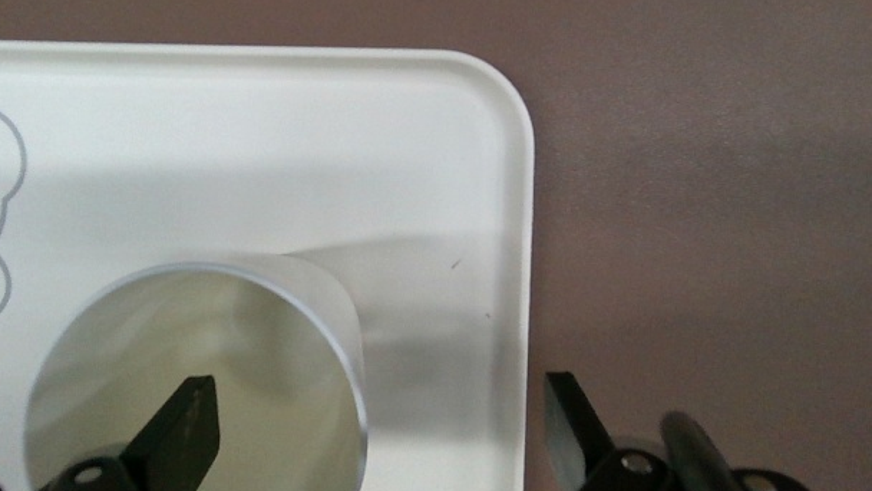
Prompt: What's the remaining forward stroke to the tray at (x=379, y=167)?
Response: 4.4 cm

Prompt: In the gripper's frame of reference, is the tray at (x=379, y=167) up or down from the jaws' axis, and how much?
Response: up: 6.0 cm

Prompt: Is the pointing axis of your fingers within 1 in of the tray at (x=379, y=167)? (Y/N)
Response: N

